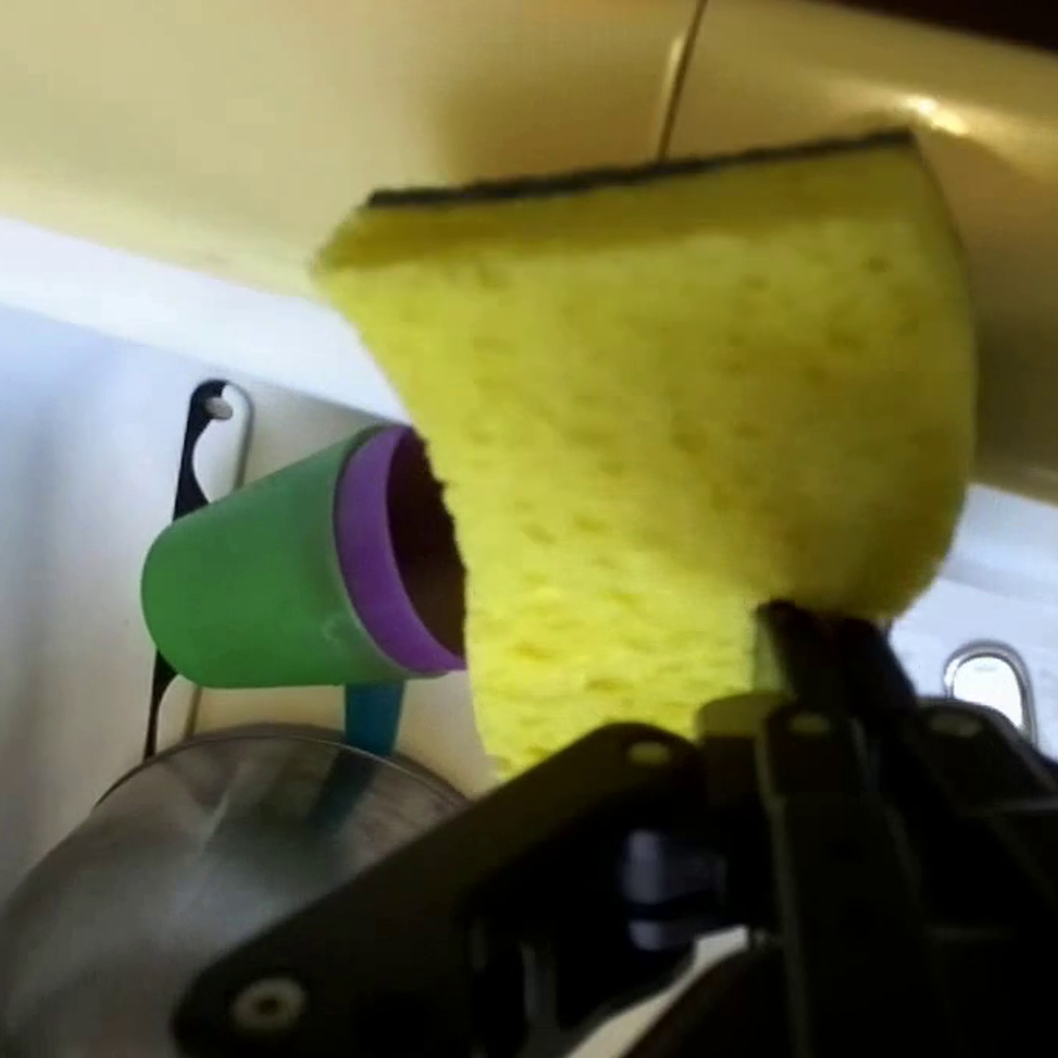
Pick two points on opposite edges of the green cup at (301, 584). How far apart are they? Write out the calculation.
True size ≈ 6.2 cm
Opposite edges: (267, 475), (334, 686)
Size in pixels = √((334 - 267)² + (686 - 475)²) = 221 px
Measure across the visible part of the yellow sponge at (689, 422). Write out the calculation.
True size ≈ 7.1 cm
Opposite edges: (441, 484), (975, 351)
Size in pixels = √((975 - 441)² + (484 - 351)²) = 550 px
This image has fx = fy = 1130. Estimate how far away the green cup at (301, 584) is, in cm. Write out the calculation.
Depth = focal length × true size / size in pixels = 1130 × 6.2 / 221 = 31.7 cm
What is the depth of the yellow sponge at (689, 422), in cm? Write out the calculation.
Depth = focal length × true size / size in pixels = 1130 × 7.1 / 550 = 14.6 cm
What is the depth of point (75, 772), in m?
0.405
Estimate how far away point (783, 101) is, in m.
0.145
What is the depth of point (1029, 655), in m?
0.345
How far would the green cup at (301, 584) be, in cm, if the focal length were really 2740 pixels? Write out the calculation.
Depth = focal length × true size / size in pixels = 2740 × 6.2 / 221 = 76.9 cm
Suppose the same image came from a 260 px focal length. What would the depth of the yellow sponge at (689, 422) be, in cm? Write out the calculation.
Depth = focal length × true size / size in pixels = 260 × 7.1 / 550 = 3.4 cm
